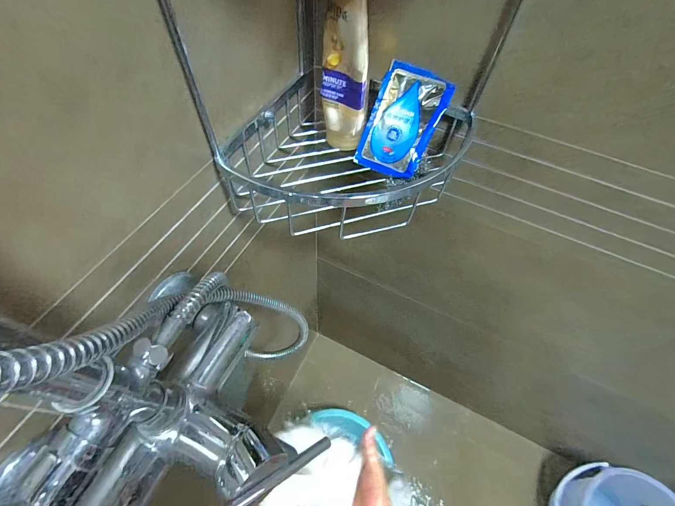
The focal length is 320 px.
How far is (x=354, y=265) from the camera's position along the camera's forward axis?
70.5cm

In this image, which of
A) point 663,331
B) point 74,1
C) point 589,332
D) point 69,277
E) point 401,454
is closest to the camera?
point 74,1

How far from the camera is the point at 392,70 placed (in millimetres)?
350

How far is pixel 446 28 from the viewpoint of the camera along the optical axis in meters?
0.306

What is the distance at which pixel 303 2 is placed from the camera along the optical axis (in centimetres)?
30.9

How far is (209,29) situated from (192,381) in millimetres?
276

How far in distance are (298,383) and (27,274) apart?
1.087 m

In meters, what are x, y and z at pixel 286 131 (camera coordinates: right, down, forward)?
(-0.064, -0.151, 0.390)

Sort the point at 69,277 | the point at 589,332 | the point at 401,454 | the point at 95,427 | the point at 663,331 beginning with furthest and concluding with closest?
the point at 401,454 → the point at 589,332 → the point at 663,331 → the point at 69,277 → the point at 95,427

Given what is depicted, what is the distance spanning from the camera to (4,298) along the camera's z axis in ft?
0.591

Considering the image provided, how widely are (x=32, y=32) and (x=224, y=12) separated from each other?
0.470 ft

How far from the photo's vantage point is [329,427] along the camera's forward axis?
1.836 feet

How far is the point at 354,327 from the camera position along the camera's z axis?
3.907ft

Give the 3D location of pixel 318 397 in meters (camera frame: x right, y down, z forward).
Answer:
(-0.069, 0.529, 1.162)

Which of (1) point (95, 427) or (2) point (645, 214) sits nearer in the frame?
(1) point (95, 427)

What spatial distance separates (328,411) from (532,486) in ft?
2.261

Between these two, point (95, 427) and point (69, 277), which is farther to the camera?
point (69, 277)

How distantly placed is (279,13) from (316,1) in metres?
0.059

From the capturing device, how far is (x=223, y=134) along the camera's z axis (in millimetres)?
283

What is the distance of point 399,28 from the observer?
0.324 metres

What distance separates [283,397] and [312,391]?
106mm

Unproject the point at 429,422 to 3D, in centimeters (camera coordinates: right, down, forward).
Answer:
(32.4, 59.6, 111.3)

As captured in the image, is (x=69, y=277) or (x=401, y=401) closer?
(x=69, y=277)
